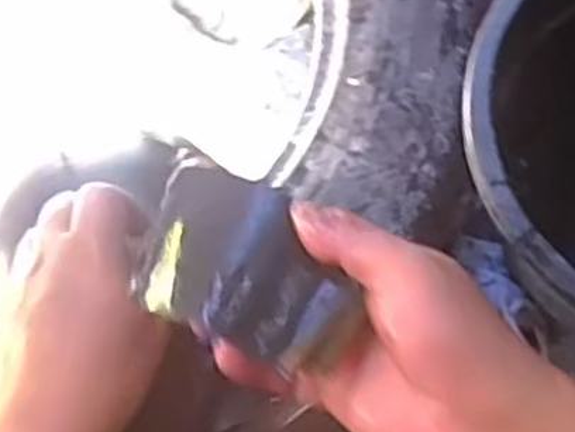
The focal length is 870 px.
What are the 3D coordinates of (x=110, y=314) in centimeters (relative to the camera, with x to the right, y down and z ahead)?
(-8.2, 4.7, 42.4)

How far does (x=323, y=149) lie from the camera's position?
23.97 inches

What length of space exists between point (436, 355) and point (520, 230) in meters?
0.190

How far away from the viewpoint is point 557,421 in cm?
32.7

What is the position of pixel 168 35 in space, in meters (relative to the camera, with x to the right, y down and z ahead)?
(-0.111, -0.172, 0.855)

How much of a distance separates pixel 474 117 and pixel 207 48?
378mm

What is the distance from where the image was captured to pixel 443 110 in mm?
603

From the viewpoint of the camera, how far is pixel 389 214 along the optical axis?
1.906ft

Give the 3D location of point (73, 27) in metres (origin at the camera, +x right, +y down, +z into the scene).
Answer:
(-0.192, -0.172, 0.829)

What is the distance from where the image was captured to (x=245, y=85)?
80.1cm

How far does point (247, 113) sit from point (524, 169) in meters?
0.251

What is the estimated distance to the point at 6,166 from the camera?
2.332ft

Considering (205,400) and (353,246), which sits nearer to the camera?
(353,246)

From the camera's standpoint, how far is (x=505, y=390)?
33.2cm

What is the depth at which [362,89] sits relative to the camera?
616 millimetres

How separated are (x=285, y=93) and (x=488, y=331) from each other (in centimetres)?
47.9

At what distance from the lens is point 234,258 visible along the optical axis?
0.391m

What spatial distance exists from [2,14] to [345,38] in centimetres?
33.6

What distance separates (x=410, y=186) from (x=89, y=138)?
30.1 centimetres
